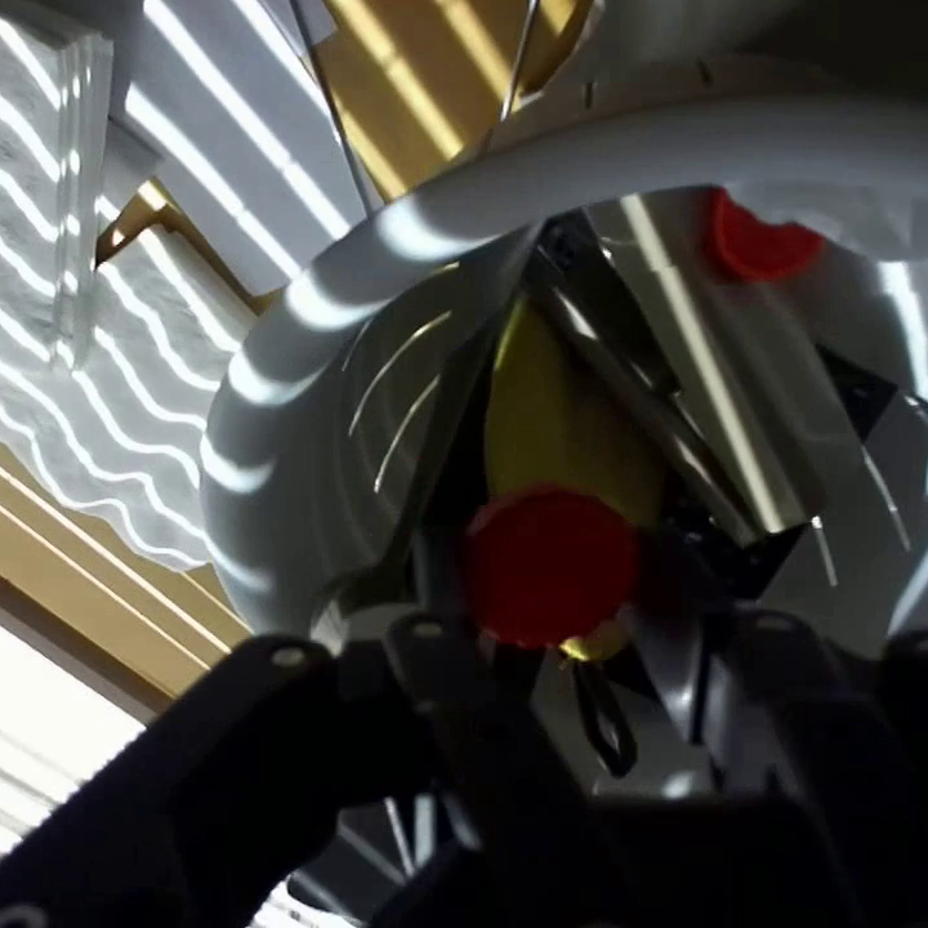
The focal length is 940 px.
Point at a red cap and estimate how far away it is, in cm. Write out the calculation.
Location: (547, 556)
Edge pixels: (549, 486), (549, 645)
Size in the image = 645 - 486 = 159 px
Actual size ~ 2.7 cm
Depth = focal length * actual size / size in the image = 940 * 2.7 / 159 = 16.0 cm
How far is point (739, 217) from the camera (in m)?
0.225
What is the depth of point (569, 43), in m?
0.311
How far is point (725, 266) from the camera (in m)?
0.232
